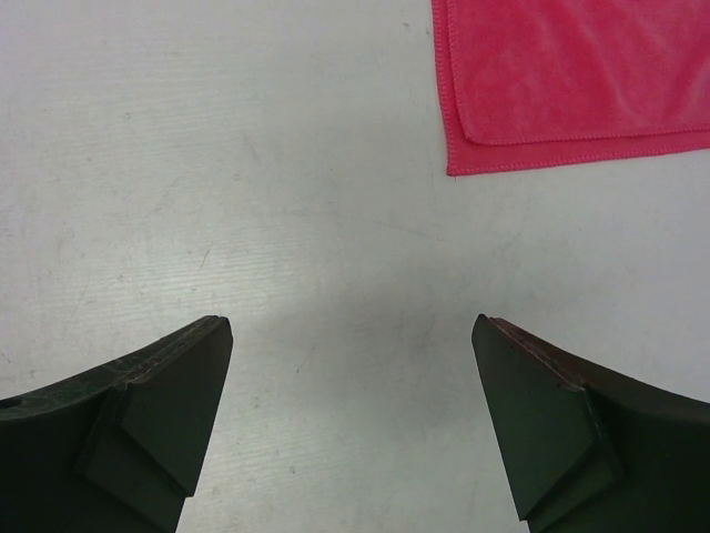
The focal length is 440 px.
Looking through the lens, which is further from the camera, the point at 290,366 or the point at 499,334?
the point at 290,366

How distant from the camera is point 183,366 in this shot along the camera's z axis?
4.35 inches

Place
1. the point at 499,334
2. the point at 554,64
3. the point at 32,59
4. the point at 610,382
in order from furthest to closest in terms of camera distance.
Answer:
the point at 554,64, the point at 32,59, the point at 499,334, the point at 610,382

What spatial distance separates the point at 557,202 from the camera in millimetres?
332

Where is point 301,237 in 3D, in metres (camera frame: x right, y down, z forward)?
(-0.037, -0.020, 0.310)

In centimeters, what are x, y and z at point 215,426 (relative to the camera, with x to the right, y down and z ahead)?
(-9.4, 11.0, 29.7)

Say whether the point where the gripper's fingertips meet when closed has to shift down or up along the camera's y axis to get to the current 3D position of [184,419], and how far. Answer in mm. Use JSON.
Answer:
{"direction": "down", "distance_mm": 21}

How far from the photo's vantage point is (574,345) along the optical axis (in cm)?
32.8

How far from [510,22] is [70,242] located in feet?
1.17

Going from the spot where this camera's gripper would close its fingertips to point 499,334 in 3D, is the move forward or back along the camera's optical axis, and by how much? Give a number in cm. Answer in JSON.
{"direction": "back", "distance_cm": 2.5}

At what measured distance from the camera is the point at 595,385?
83mm

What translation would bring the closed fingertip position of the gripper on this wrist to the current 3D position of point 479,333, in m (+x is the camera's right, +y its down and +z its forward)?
(0.045, 0.004, -0.003)

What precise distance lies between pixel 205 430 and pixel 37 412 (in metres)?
0.07

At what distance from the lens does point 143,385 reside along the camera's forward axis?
8.9 cm

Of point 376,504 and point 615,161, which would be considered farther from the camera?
point 615,161

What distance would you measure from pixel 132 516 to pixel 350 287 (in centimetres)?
23.2

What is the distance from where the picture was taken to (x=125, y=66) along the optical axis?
11.90 inches

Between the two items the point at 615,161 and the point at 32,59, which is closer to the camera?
the point at 32,59

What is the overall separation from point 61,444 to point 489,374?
0.11m

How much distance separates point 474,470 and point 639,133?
285 millimetres

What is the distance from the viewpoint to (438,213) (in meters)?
0.32

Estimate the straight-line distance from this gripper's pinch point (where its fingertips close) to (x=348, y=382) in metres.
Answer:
0.17

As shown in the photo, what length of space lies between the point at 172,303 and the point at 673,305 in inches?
14.86

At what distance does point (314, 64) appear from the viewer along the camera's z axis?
12.49 inches

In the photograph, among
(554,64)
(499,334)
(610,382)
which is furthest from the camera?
(554,64)

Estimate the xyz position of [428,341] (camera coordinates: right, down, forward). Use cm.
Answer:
(5.5, 5.5, 31.6)

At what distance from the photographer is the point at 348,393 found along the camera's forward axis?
308mm
